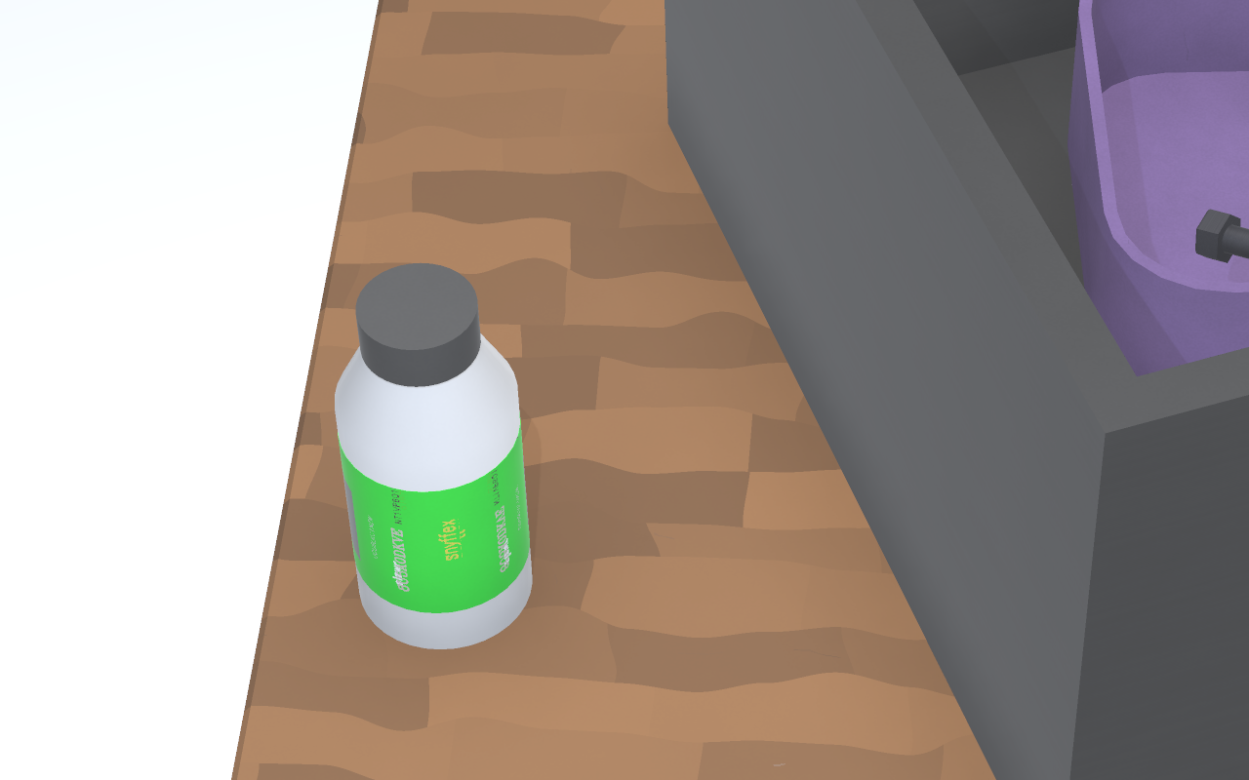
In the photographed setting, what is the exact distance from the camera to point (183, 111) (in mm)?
1971

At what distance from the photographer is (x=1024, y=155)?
3.398ft

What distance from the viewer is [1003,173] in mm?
788

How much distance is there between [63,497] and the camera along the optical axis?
1.77 m

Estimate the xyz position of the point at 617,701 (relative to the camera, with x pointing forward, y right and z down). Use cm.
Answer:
(90.4, -0.2, 8.1)

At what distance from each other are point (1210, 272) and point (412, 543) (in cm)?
25.6

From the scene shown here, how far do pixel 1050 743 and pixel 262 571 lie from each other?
94.9 centimetres

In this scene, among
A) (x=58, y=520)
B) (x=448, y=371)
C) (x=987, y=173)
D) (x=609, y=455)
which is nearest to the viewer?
(x=987, y=173)

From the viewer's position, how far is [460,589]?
90.1 centimetres

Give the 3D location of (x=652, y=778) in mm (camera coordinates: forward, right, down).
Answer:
(887, 7, 99)

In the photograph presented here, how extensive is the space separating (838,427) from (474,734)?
0.439 feet

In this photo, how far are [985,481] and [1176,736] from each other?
0.07 metres

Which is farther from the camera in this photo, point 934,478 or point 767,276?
point 767,276

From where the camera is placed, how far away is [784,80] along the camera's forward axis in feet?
2.99

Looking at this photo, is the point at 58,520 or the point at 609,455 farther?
the point at 58,520

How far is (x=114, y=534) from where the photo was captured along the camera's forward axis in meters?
1.75

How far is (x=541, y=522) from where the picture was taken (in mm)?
947
